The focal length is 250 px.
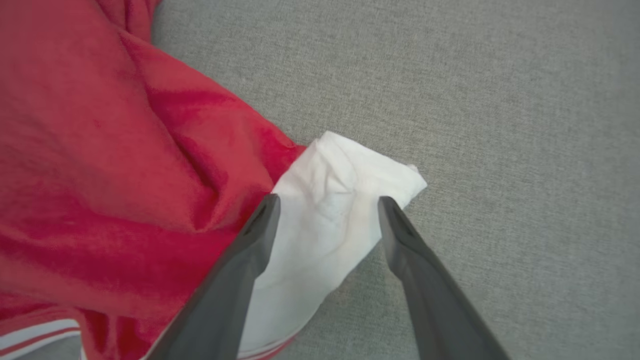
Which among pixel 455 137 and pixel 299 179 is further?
pixel 455 137

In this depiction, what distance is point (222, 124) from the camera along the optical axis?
0.412 ft

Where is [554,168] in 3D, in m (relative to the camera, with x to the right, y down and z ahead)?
(0.142, -0.007, 0.143)

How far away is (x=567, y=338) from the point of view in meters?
0.13

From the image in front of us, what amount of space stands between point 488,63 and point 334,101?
4.12 inches

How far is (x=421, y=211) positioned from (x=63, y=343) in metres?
0.22

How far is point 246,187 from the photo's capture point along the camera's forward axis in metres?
0.11

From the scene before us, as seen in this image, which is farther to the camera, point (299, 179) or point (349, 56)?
point (349, 56)

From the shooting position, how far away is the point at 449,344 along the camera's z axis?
55 millimetres

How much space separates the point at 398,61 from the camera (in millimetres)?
153

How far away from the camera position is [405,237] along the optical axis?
8.2 cm

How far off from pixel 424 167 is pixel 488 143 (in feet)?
0.14

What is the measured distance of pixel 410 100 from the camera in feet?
0.49

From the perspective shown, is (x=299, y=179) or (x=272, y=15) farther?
(x=272, y=15)

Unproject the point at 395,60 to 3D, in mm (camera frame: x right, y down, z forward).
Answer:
(48, -75, 153)

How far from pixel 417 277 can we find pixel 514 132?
13.1 centimetres

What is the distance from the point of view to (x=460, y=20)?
6.36 inches

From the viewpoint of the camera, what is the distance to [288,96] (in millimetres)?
147

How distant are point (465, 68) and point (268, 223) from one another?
15.6 cm

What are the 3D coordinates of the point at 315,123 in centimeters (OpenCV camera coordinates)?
(-0.2, -3.3, 14.5)

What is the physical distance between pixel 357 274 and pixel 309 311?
0.106ft
